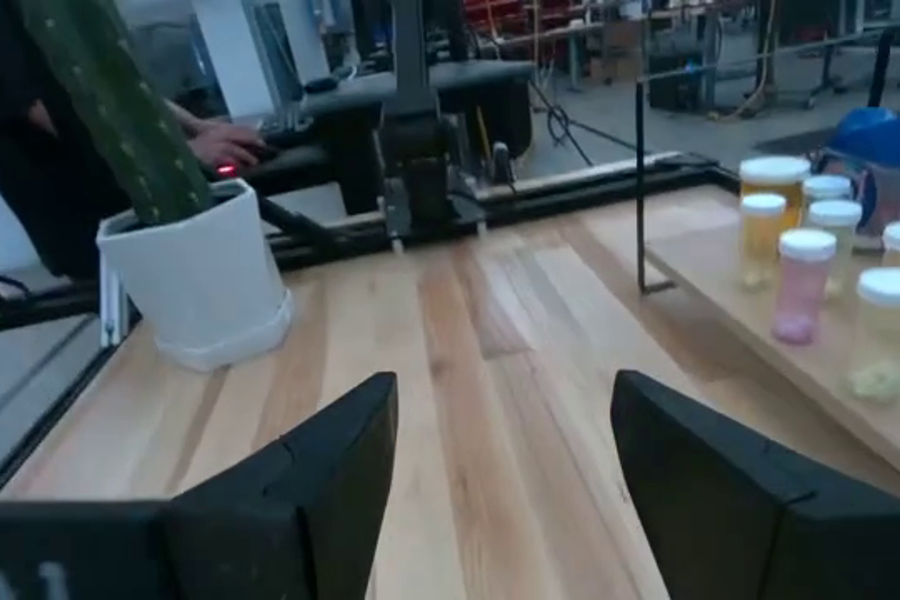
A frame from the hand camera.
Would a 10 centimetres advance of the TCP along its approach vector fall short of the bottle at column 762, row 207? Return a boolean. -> true
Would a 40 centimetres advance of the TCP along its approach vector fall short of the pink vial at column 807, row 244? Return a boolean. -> false
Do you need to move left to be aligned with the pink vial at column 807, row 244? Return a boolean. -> false
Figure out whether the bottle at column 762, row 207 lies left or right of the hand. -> right
